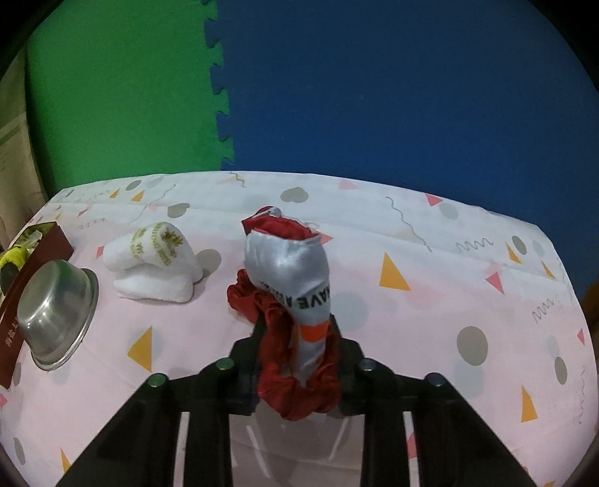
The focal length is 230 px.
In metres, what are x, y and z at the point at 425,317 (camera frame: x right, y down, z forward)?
(0.093, 0.042, 0.144)

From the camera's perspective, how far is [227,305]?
0.514ft

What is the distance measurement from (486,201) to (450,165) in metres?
0.086

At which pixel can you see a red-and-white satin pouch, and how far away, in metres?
(292, 269), 0.071 metres

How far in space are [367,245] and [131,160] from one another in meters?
0.433

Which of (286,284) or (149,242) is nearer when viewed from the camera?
(286,284)

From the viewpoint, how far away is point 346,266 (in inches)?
7.08

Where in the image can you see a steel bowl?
[52,318]

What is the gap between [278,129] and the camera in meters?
0.264

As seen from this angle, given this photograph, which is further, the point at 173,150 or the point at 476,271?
the point at 173,150

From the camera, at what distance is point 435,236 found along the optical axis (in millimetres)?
205

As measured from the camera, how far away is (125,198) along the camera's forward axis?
11.10 inches

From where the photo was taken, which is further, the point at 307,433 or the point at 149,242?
the point at 149,242

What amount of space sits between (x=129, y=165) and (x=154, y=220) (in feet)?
0.753

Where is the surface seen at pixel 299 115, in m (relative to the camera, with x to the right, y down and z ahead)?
(0.005, -0.176, 0.246)

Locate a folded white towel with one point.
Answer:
[157, 262]

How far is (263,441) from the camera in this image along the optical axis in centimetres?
9.4

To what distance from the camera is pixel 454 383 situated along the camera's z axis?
107 mm

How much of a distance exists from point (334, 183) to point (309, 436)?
0.258 meters

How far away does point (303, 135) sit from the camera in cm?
26.2

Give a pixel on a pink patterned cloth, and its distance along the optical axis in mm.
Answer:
(430,318), 143 mm
